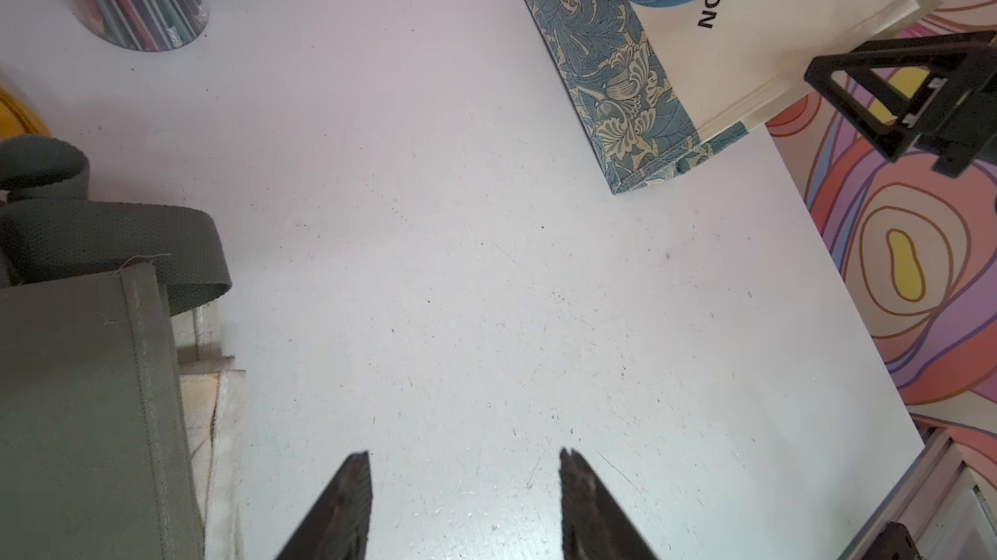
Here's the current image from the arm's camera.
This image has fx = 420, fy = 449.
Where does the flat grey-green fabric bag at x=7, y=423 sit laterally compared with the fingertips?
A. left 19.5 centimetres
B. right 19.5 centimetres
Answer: A.
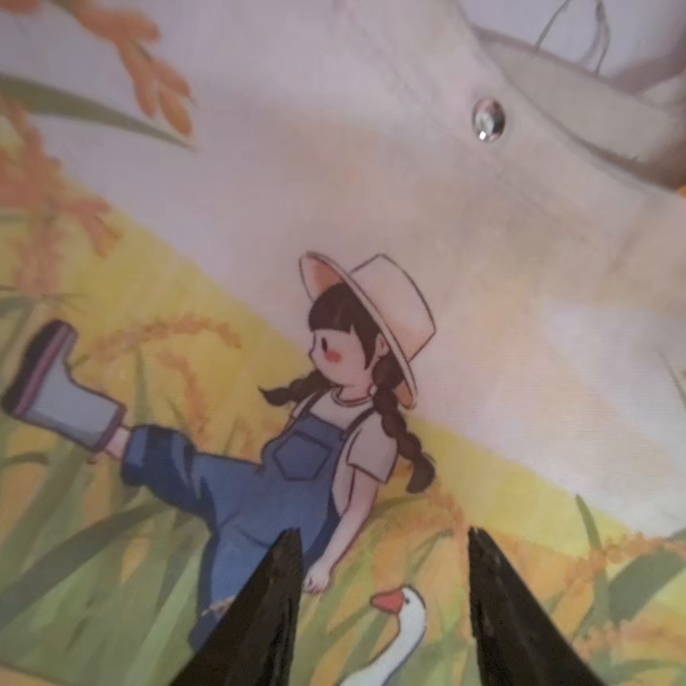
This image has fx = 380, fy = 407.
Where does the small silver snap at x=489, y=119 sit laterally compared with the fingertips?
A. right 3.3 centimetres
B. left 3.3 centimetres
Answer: A.
